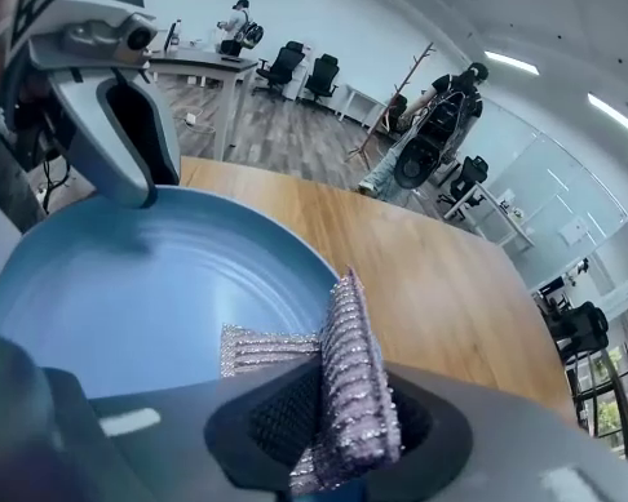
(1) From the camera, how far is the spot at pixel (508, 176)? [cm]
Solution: 236.1
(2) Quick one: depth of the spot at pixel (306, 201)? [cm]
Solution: 22.5
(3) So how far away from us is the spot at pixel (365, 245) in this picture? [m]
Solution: 0.212
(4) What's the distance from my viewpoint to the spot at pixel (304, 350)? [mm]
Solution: 113
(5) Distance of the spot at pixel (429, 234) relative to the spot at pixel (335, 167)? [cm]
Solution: 200.1
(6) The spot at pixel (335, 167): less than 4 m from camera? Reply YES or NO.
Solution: YES
